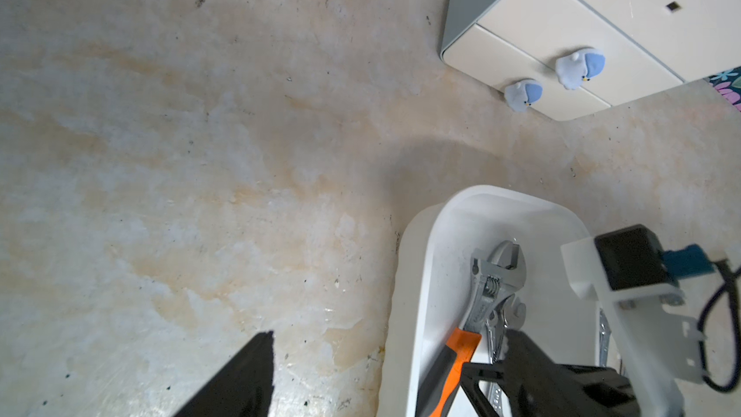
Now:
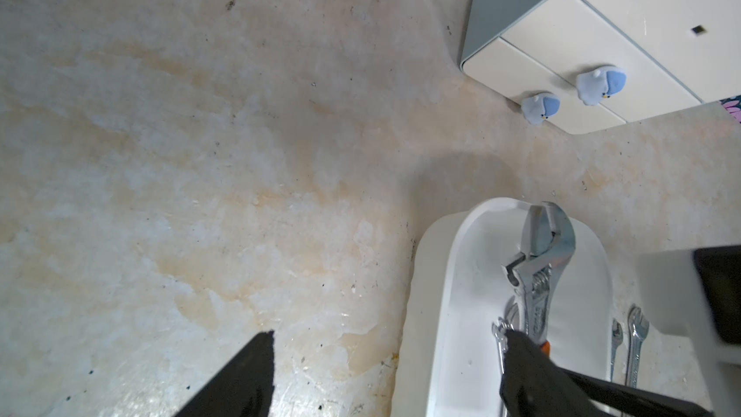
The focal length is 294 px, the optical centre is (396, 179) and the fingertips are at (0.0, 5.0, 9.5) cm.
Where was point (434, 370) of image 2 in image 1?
[415, 362]
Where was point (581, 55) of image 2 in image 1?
[560, 39]
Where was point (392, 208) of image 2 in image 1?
[374, 201]
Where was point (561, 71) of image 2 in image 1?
[541, 56]
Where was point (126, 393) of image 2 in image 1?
[104, 396]
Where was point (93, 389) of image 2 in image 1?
[70, 393]
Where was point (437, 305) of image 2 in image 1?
[416, 297]
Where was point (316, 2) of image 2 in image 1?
out of view
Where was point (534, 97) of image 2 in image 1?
[517, 84]
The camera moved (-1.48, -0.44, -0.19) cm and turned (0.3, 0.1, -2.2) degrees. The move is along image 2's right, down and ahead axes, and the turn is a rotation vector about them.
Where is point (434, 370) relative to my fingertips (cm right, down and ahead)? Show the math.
In image 1: (415, 362)
Lens distortion: small
Without the rotation = (415, 362) rotated by (-0.3, -0.1, 2.2) degrees = (407, 365)
Shift in x = 407 - 434 = -27 px
Pixels from centre = 407 - 396 = 11 px
Depth = (focal length × move right - pixels from centre × move ahead) / shift = (294 × (-1.48) - 11 × (-0.19)) / (-27) = (-435.12 - (-2.09)) / (-27) = -433.03 / (-27) = 16.0 cm
Right of the camera ≈ 2.1 cm
Down from the camera ≈ 9.7 cm
Offset = (right, down, depth) - fingertips = (2.1, 9.7, 16.0) - (0.0, 5.0, 9.5) = (2.1, 4.7, 6.5) cm
Is that point where the fingertips would close? no
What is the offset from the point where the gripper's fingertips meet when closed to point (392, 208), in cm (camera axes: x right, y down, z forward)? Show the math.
In image 1: (374, 201)
Lens distortion: small
Without the rotation = (374, 201) rotated by (-0.3, -0.1, 2.2) degrees = (373, 202)
Shift in x = 373 - 392 = -19 px
Pixels from centre = 373 - 396 = -23 px
Depth = (focal length × move right - pixels from centre × move ahead) / shift = (294 × (-1.48) - (-23) × (-0.19)) / (-19) = (-435.12 - 4.37) / (-19) = -439.49 / (-19) = 23.1 cm
Right of the camera ≈ -0.3 cm
Down from the camera ≈ 2.1 cm
Offset = (right, down, depth) - fingertips = (-0.3, 2.1, 23.1) - (0.0, 5.0, 9.5) = (-0.3, -2.9, 13.6) cm
Is that point where the fingertips would close? no
